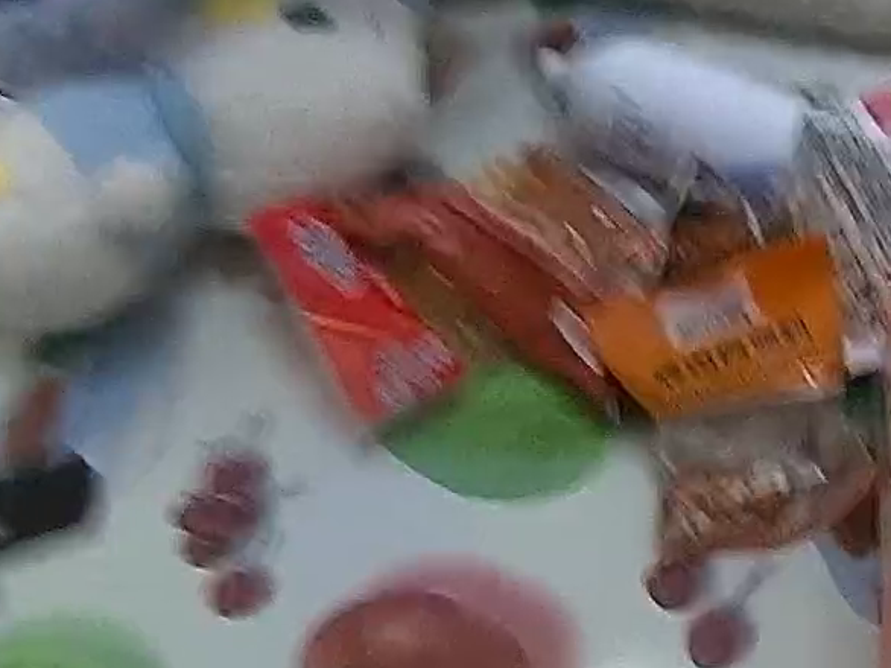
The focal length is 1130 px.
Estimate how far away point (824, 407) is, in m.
0.394
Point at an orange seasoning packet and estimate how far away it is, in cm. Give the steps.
Pixel: (751, 335)
Edge pixels: (607, 368), (839, 310)
Size in the image = √((839 - 607)² + (368 - 310)²) = 239 px
Real size ≈ 9.0 cm
Distance from the camera = focal length · real size / size in the image = 1130 · 9.0 / 239 = 42.6 cm
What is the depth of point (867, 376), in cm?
41.1
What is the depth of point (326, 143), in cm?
45.0
